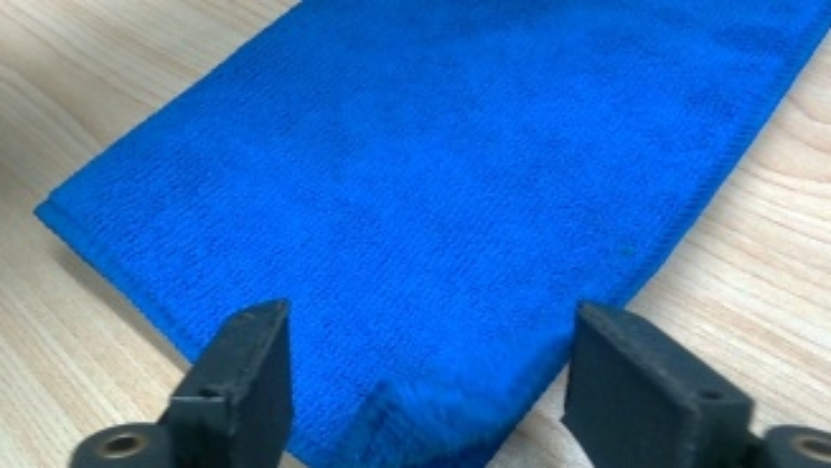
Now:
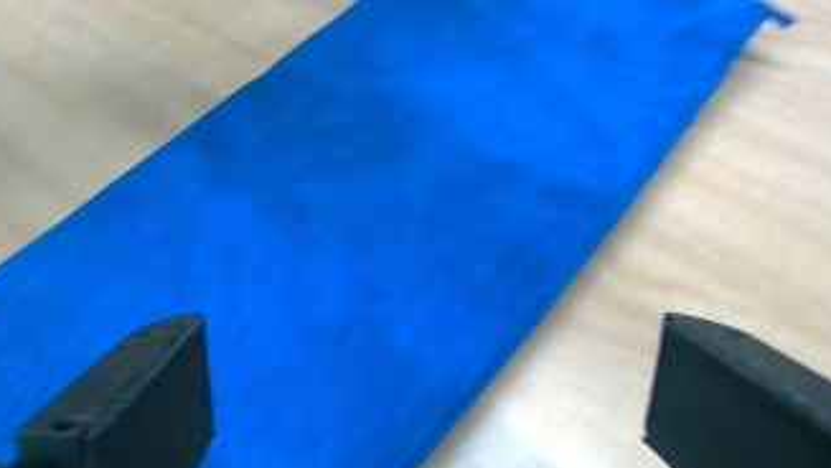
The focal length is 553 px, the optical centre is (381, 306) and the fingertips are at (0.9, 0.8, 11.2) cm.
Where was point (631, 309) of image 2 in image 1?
[829, 145]
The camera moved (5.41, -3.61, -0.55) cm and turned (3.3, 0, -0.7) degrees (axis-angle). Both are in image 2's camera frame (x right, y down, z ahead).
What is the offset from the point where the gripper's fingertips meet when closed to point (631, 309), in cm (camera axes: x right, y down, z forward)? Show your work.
Match in image 1: (829, 145)
Lens distortion: small
Without the rotation = (829, 145) rotated by (-3.3, 0, 0.7) degrees = (824, 184)
Disparity in x = 824 - 631 = 193 px
Pixels from centre = 824 - 381 = 443 px
Depth = (focal length * move right - pixels from centre * move ahead) / disparity = (553 * 5.41 - 443 * (-0.55)) / 193 = (2991.73 - (-243.65)) / 193 = 3235.38 / 193 = 16.8 cm
Right of the camera = (x - centre x) * depth / focal length = (631 - 381) * 16.8 / 553 = 7.6 cm
Down from the camera = (y - centre y) * depth / focal length = (309 - 306) * 16.8 / 553 = 0.1 cm
Offset = (right, down, depth) - fingertips = (7.6, 0.1, 16.8) - (0.9, 0.8, 11.2) = (6.7, -0.7, 5.6) cm
Between the fingers? no
